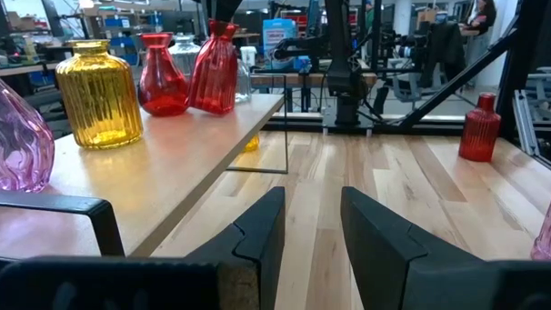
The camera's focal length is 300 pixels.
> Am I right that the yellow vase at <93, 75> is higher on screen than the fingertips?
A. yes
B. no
A.
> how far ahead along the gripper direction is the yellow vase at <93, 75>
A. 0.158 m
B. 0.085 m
A.
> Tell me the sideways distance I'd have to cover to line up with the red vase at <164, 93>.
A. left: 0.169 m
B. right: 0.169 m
A.
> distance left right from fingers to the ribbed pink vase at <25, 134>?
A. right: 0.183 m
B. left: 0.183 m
B.
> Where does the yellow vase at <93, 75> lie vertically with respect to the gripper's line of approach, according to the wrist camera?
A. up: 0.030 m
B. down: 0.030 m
A.
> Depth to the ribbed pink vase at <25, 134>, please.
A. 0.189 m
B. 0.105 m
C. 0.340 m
A.
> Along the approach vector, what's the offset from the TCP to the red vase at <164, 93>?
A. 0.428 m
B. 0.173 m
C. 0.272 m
C.
